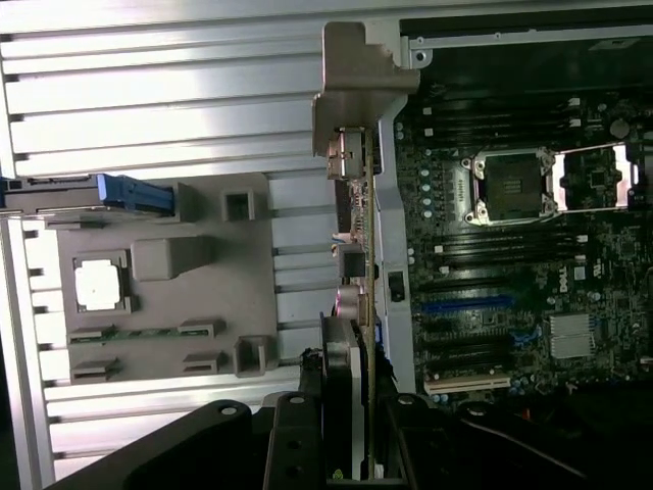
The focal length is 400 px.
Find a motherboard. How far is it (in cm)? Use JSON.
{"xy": [522, 189], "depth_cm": 40.7}
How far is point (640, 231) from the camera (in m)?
0.41
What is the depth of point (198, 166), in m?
0.42
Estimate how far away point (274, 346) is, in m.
0.42
